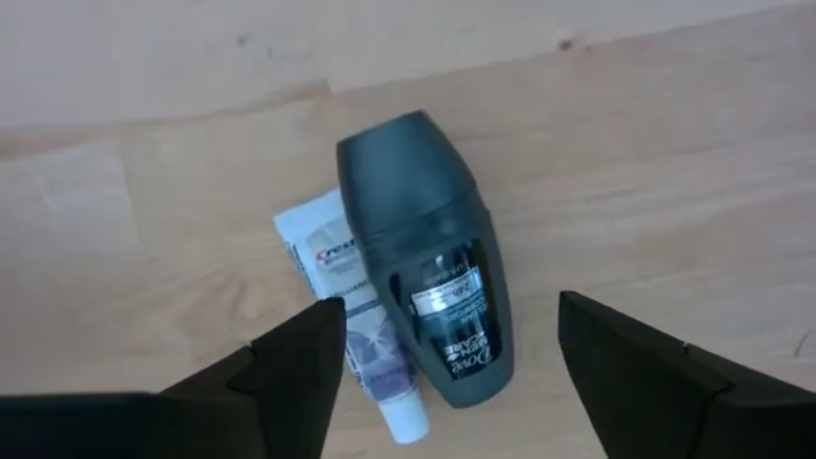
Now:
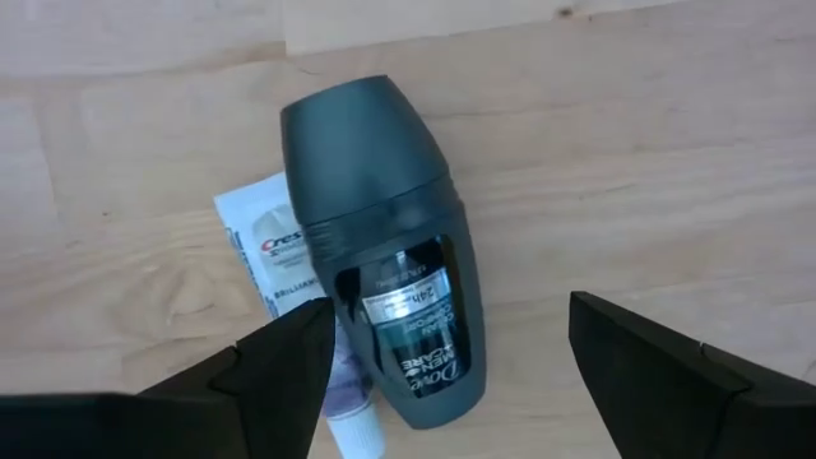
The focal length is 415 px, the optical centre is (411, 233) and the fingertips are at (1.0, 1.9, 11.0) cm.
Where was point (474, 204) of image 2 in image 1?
[498, 210]
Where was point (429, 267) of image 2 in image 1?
[464, 266]
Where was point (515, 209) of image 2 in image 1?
[533, 214]
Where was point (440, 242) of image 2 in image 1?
[471, 247]
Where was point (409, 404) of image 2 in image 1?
[450, 386]
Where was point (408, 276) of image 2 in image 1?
[448, 274]
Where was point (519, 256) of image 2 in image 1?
[538, 255]
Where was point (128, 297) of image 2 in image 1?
[199, 306]
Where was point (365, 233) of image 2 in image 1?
[410, 241]
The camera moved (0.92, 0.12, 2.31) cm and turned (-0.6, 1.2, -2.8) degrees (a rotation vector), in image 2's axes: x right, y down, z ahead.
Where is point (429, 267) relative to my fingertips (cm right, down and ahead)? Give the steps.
Match in image 1: (464, 266)
Lens distortion: small
With the camera's turn undone = (464, 266) rotated by (0.6, -1.2, 2.8) degrees = (454, 264)
Disparity in x = 454 - 429 = 25 px
Pixels from centre = 454 - 411 = 43 px
Depth = (focal length * move right - pixels from centre * move ahead) / disparity = (415 * 0.92 - 43 * 2.31) / 25 = (381.8 - 99.33) / 25 = 282.47 / 25 = 11.3 cm
Right of the camera = (x - centre x) * depth / focal length = (429 - 411) * 11.3 / 415 = 0.5 cm
Down from the camera = (y - centre y) * depth / focal length = (267 - 233) * 11.3 / 415 = 0.9 cm
Offset = (right, down, depth) - fingertips = (0.5, 0.9, 11.3) - (1.0, 1.9, 11.0) = (-0.5, -1.0, 0.3) cm
Between the fingers? maybe
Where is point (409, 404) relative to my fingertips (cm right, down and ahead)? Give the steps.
Match in image 1: (450, 386)
Lens distortion: small
With the camera's turn undone = (450, 386) rotated by (0.6, -1.2, 2.8) degrees = (434, 382)
Disparity in x = 434 - 409 = 25 px
Pixels from centre = 434 - 411 = 23 px
Depth = (focal length * move right - pixels from centre * move ahead) / disparity = (415 * 0.92 - 23 * 2.31) / 25 = (381.8 - 53.13) / 25 = 328.67 / 25 = 13.1 cm
Right of the camera = (x - centre x) * depth / focal length = (409 - 411) * 13.1 / 415 = -0.1 cm
Down from the camera = (y - centre y) * depth / focal length = (404 - 233) * 13.1 / 415 = 5.4 cm
Offset = (right, down, depth) - fingertips = (-0.1, 5.4, 13.1) - (1.0, 1.9, 11.0) = (-1.1, 3.5, 2.1) cm
Between the fingers? no
